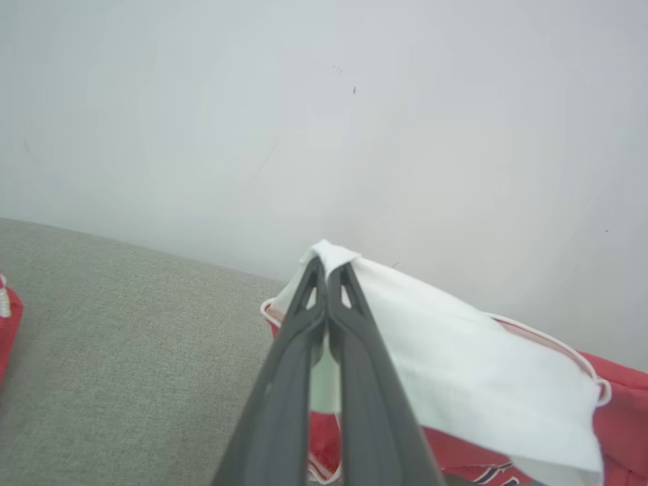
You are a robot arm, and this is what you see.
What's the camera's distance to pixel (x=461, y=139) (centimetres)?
52.9 centimetres
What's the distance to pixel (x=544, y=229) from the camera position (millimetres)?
613 millimetres
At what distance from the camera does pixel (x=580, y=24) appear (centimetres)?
48.1 centimetres
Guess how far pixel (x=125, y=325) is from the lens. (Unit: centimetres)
27.0 centimetres
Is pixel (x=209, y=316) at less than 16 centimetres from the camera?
no
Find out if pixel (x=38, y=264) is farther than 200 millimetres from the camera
yes
